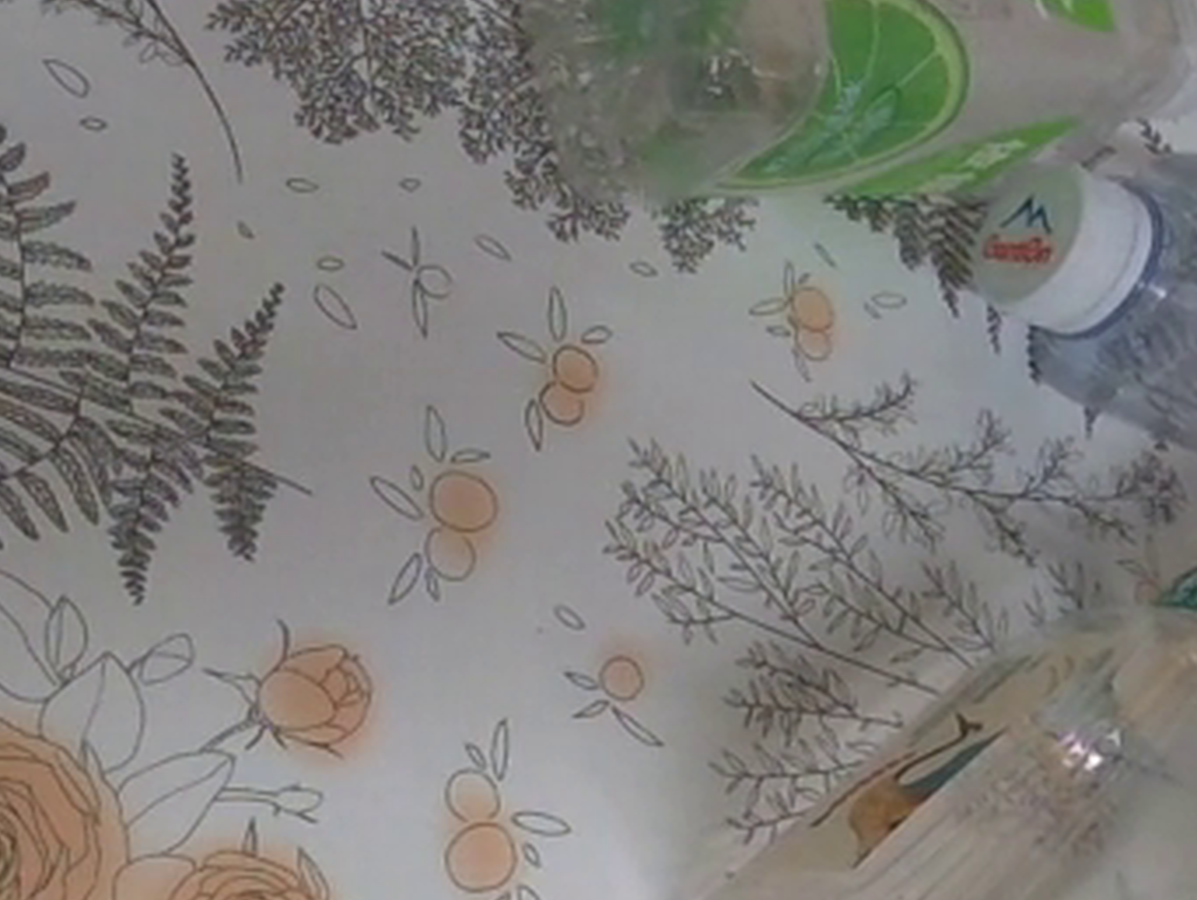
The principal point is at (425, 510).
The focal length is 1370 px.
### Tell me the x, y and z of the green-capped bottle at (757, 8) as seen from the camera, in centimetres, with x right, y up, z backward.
(5.5, 8.2, -22.3)

